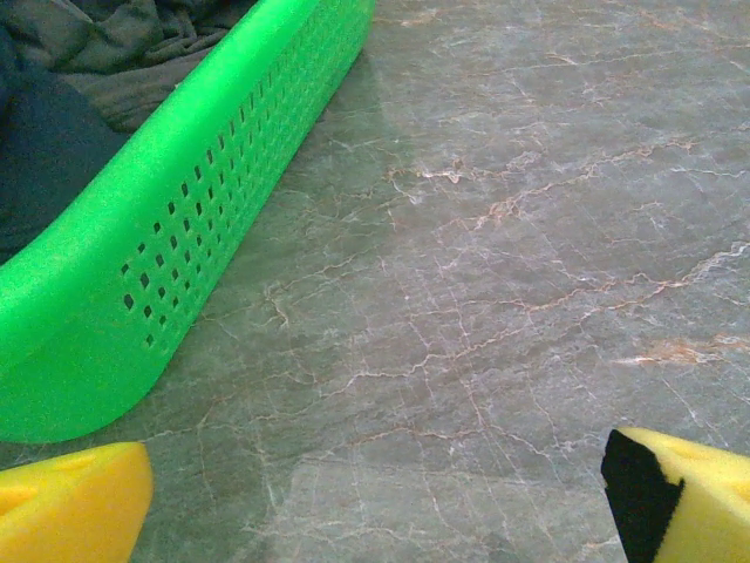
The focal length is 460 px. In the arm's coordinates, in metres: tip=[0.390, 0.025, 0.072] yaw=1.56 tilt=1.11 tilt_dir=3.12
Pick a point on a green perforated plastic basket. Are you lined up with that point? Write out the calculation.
Green perforated plastic basket: pixel (176, 235)
Spot straight below the gripper: (375, 516)
Offset right in the picture ≈ -0.057 m
Offset up in the picture ≈ 0.062 m
Picture right, in the arm's axes = (cos(yaw), sin(yaw)) = (cos(1.56), sin(1.56)) = (0.011, 1.000)
Picture up, in the arm's axes = (-sin(yaw), cos(yaw)) = (-1.000, 0.011)
Move = offset right * picture right + offset up * picture up = -0.057 * (0.011, 1.000) + 0.062 * (-1.000, 0.011) = (-0.063, -0.056) m
Goal = tip + move = (0.390, 0.025) + (-0.063, -0.056) = (0.327, -0.031) m
Length of the move = sqrt((-0.063)^2 + (-0.056)^2) = 0.084 m
Lined up (within 0.02 m)? 0.084 >= 0.02, so no
